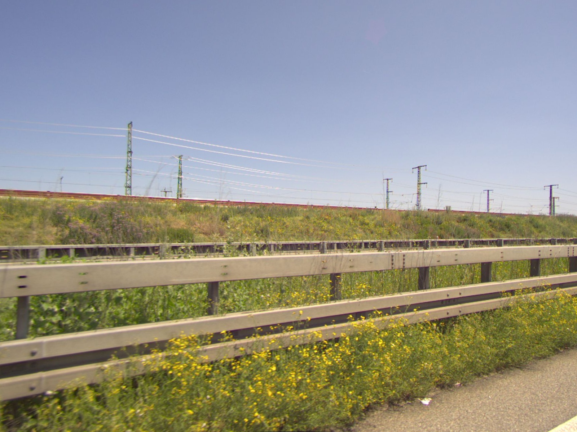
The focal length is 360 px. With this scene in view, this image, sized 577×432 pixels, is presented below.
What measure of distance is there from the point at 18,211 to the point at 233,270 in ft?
85.8

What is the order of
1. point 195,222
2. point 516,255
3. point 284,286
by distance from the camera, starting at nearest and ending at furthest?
point 284,286
point 516,255
point 195,222

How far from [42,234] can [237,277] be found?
23355mm

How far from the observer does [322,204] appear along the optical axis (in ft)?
127

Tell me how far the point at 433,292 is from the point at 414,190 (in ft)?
221

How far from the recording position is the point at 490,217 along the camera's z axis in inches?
1852

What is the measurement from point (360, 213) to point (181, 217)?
1925 centimetres

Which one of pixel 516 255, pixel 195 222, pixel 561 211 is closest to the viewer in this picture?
pixel 516 255

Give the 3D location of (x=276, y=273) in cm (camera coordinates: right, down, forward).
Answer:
(-11, 49, 314)

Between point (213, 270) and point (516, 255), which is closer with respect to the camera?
point (213, 270)

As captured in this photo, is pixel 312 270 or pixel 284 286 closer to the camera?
pixel 312 270

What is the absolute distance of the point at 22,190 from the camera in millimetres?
27626

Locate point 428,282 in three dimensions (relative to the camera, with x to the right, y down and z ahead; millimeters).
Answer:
(1953, 888, 4898)

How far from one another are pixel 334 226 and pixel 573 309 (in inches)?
1128

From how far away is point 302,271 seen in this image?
129 inches

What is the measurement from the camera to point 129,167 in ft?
138

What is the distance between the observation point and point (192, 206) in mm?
31239

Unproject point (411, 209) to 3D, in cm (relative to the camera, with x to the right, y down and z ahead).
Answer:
(1481, -77, 4245)

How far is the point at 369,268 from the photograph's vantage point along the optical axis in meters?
3.67

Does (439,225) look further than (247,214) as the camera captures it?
Yes

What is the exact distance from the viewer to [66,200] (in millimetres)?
27374

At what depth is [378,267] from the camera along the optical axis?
3763 millimetres

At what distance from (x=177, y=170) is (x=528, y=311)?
226ft
